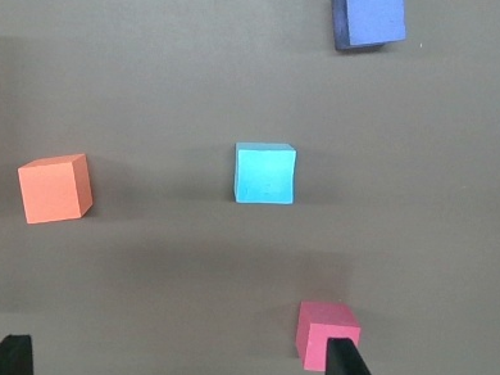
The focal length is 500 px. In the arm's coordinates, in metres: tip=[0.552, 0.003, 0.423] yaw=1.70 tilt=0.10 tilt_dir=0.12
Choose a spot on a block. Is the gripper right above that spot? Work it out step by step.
Block: pixel (57, 190)
Going straight down, the gripper lands at: (204, 146)
Gap right in the picture ≈ -0.158 m
Gap up in the picture ≈ -0.035 m
Picture right, in the arm's axes = (cos(yaw), sin(yaw)) = (cos(1.70), sin(1.70)) = (-0.129, 0.992)
Picture up, in the arm's axes = (-sin(yaw), cos(yaw)) = (-0.992, -0.129)
Move = gap right × picture right + gap up × picture up = -0.158 × (-0.129, 0.992) + (-0.035) × (-0.992, -0.129) = (0.055, -0.152) m
Goal = tip + move = (0.552, 0.003) + (0.055, -0.152) = (0.607, -0.149) m
Length of the move = √(0.055² + (-0.152)²) = 0.162 m
Lined up (within 0.02 m)? 0.162 ≥ 0.02, so no
